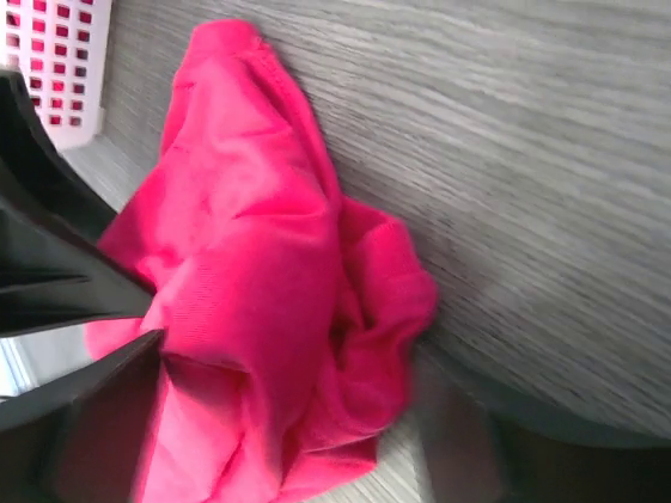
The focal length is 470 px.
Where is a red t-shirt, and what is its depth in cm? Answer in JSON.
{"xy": [266, 300], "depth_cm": 13.0}
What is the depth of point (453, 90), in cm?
13.6
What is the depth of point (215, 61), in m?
0.182
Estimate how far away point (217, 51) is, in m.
0.188
